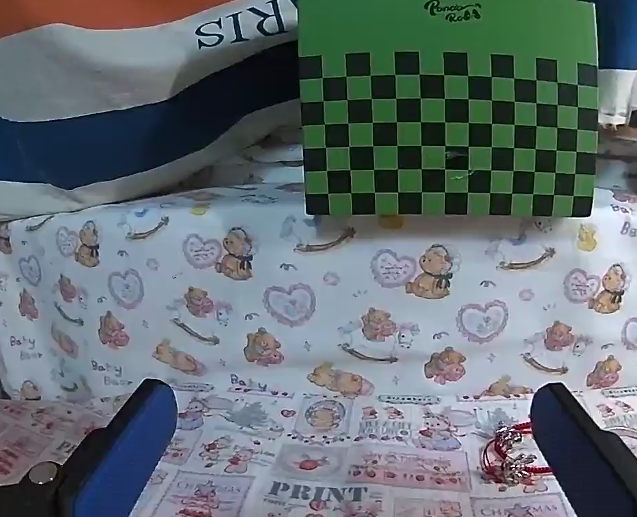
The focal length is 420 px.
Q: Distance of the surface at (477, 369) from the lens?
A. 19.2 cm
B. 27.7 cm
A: B
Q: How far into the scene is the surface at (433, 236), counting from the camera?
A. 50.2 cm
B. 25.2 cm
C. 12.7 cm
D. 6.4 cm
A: B
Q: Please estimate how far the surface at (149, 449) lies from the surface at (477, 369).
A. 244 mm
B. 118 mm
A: A
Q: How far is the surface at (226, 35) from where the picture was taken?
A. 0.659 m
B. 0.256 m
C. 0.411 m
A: B
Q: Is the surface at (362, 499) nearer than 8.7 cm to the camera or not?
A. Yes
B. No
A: B
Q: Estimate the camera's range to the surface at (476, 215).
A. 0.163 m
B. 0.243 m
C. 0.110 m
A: B
